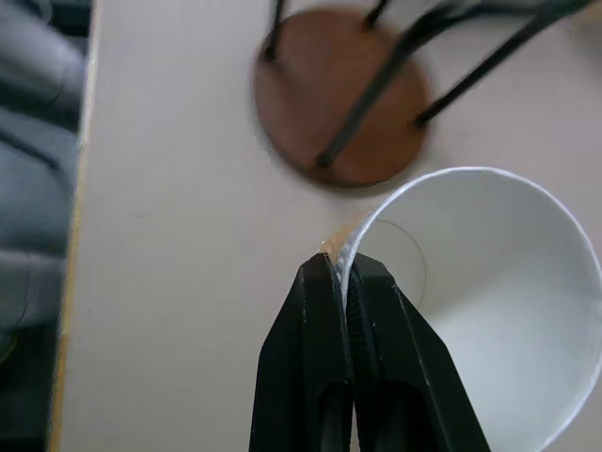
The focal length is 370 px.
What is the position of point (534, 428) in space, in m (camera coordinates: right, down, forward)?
(0.056, 0.048, 0.086)

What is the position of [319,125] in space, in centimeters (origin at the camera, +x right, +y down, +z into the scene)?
(1.3, -5.5, 20.2)

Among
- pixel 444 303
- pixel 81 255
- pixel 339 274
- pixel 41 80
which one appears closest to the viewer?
pixel 339 274

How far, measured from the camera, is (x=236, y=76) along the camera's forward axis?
0.206 metres

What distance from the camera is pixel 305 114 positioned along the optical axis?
20.2 centimetres

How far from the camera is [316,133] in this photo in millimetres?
201

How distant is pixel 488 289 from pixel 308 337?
0.275 feet

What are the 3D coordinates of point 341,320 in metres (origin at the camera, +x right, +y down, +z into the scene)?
(0.008, 0.017, 0.067)

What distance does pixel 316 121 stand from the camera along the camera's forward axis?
0.202 metres

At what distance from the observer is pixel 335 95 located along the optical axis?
20.6 cm

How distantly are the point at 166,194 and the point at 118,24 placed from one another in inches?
3.88

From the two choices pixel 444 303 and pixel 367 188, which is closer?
pixel 444 303

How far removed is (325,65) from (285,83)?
2.6cm

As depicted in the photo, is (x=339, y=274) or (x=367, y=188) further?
(x=367, y=188)

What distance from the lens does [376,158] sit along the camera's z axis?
20.6cm

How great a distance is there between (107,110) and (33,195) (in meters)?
0.849

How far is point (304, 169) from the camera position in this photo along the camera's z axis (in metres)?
0.198

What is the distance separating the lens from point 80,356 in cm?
17.3

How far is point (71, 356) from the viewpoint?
0.172 metres

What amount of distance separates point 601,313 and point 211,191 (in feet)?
0.538

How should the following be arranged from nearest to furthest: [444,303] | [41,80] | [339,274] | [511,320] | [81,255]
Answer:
[339,274]
[511,320]
[444,303]
[81,255]
[41,80]

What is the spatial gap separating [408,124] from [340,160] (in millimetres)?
47

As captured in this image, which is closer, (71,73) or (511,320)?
(511,320)
